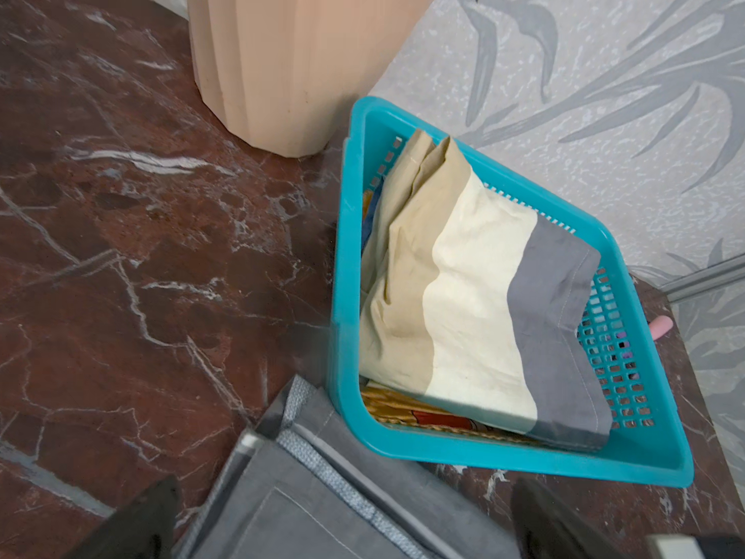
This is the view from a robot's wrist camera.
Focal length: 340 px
Input: how far forward along the approach axis is the pillowcase @ <330, 544> relative to the finger tips
Use centimetres. Format: JSON
Output: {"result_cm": 8.1}
Input: I need to point straight at the pot @ <293, 73>. How much left/right, how much up/down, in centimetres? Format: JSON Use signs: + is right and down.
Output: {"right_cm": -3.6, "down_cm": -11.6}
Input: Are my finger tips less than 20 centimeters off from the striped cloth @ <478, 316>? Format: JSON
Output: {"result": false}
Input: Report the distance the pot @ <293, 73> lies ahead of the fingertips along the gripper's heading. Use centimetres. Format: JSON
Output: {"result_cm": 24.3}
Input: Compute the x-y correction (end-effector frame, no approach) needed to point the gripper at the pillowcase @ <330, 544>. Use centimetres. Format: JSON Count right and down as positive.
Output: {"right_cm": -0.8, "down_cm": 16.5}
